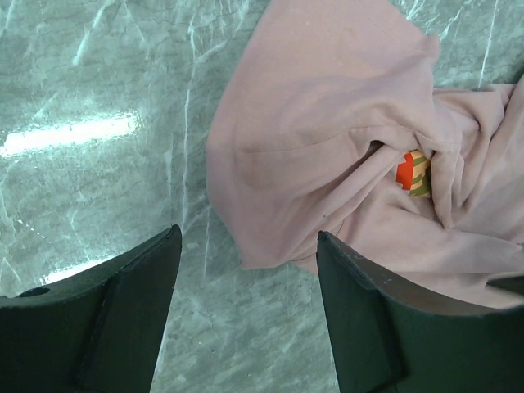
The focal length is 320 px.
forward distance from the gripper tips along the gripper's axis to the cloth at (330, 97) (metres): 0.142
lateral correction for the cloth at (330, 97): right
